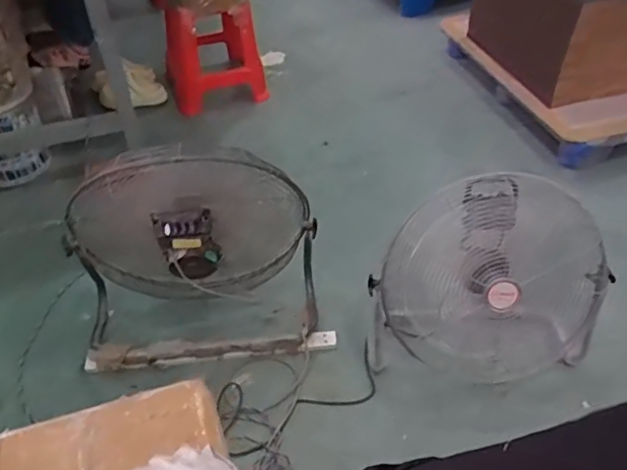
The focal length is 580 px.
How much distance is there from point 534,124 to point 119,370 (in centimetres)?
157.8

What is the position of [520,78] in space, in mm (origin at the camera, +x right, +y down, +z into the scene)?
(785, -595, 2197)

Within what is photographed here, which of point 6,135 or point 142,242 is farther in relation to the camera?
point 6,135

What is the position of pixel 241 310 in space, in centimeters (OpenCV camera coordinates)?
(-18.9, 19.9, 151.9)

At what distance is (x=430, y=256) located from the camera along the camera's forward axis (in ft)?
3.96

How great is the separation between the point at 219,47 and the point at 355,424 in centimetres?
169.6

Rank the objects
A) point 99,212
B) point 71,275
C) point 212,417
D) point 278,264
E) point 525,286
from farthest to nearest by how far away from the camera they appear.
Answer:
point 71,275
point 278,264
point 99,212
point 525,286
point 212,417

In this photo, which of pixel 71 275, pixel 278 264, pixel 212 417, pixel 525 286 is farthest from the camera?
pixel 71 275

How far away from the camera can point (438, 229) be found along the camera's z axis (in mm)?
1157

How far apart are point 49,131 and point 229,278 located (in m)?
0.78

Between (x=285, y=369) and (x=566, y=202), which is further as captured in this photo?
(x=285, y=369)

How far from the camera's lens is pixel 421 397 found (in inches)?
51.87

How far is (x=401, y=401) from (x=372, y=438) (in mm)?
106

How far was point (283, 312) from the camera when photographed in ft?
4.95

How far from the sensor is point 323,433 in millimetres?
1309

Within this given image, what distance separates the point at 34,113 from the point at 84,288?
610mm

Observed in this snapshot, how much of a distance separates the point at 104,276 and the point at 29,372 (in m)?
0.29

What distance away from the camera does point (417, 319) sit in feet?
4.67

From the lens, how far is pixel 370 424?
130.6 cm

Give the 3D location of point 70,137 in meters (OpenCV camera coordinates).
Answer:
(-0.735, -0.295, 1.743)

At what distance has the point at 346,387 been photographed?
54.76 inches

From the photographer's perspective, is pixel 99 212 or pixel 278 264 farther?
pixel 278 264

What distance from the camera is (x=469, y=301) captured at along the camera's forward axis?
131.8 cm
